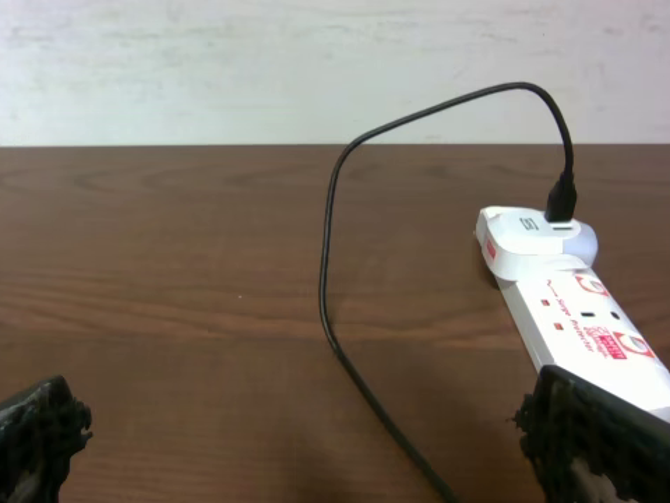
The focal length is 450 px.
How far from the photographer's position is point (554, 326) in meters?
0.30

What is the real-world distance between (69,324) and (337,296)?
205 mm

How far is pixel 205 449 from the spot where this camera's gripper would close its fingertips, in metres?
0.18

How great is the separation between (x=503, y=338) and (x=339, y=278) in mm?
127

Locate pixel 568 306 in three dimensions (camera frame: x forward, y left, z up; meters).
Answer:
(0.312, -0.153, -0.036)

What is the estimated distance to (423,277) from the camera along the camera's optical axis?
373 millimetres

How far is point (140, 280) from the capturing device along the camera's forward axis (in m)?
0.37

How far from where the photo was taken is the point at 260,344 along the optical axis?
0.31 meters

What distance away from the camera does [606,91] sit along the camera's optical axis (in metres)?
0.57

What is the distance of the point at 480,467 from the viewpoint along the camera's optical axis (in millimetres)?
245

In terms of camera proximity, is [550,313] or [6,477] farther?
[550,313]

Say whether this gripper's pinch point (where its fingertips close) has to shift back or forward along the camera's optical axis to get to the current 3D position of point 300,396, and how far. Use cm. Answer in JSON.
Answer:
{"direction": "forward", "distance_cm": 18.3}

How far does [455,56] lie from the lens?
1.783ft

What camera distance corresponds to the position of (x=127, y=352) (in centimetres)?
30.3

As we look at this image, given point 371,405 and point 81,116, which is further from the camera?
point 81,116

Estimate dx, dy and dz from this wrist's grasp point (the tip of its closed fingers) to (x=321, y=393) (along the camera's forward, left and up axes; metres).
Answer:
(0.185, 0.000, -0.053)

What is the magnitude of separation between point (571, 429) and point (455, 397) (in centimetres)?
21.0

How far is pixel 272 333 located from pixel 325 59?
1.202ft

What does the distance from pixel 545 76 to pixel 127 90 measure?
51.4 centimetres

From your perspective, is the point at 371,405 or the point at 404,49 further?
the point at 404,49

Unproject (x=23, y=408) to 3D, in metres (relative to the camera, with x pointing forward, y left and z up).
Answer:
(0.076, 0.056, -0.028)

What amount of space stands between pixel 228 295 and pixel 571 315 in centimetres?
24.1

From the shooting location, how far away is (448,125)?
0.59m

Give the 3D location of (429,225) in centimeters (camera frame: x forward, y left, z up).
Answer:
(43.6, -8.7, 2.4)

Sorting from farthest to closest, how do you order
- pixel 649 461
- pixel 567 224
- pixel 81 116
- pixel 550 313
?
pixel 81 116 > pixel 567 224 > pixel 550 313 > pixel 649 461

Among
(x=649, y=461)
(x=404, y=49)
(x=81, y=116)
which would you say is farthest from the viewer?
(x=81, y=116)

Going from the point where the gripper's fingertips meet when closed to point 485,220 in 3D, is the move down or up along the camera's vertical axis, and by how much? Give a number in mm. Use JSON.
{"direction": "up", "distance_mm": 58}
